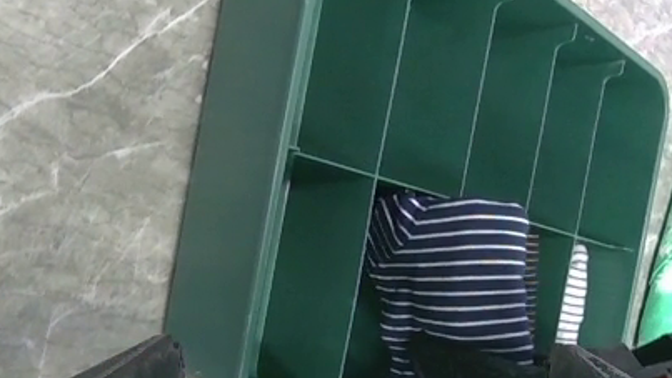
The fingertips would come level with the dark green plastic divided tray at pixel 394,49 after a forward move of 183 mm.
